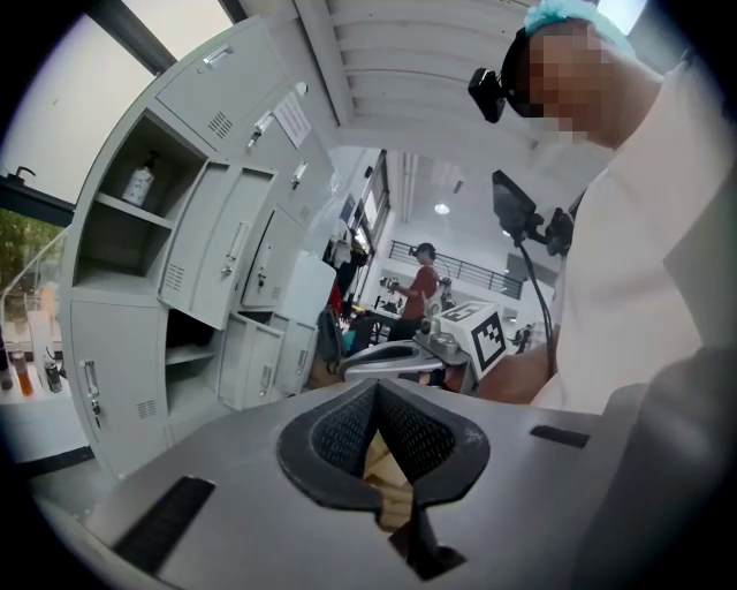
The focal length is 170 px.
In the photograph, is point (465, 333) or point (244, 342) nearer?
point (465, 333)

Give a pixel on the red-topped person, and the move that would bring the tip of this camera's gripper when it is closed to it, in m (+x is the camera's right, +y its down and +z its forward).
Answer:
(422, 286), offset (0.467, -0.131, 1.525)

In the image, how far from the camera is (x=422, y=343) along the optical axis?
215 millimetres

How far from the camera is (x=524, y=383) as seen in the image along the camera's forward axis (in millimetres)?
204

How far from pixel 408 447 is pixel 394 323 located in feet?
5.54

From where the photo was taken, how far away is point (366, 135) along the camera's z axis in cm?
137.4

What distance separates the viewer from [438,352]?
181 mm

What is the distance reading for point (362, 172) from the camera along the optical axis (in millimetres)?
2266

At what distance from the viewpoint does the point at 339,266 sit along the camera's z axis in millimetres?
1856

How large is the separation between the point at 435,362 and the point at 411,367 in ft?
0.09

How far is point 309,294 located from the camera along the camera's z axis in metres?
1.12

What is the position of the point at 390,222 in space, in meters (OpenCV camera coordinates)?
(0.651, -2.538, 5.897)

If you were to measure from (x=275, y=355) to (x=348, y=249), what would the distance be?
1466 millimetres

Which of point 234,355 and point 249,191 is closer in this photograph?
point 249,191

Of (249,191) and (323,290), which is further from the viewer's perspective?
(323,290)

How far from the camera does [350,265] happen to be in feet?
6.54

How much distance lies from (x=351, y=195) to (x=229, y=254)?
2.27 metres

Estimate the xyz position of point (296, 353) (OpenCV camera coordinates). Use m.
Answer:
(-0.417, 0.323, 0.885)
